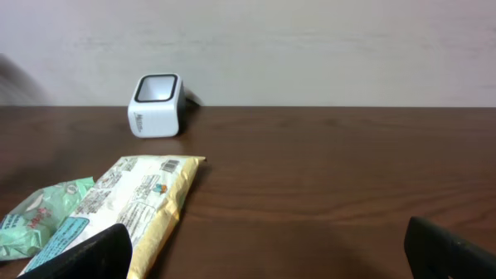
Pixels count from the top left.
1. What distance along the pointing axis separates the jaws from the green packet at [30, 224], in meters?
0.143 meters
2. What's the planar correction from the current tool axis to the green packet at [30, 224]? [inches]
left by 9.4 inches; down by 4.5 inches
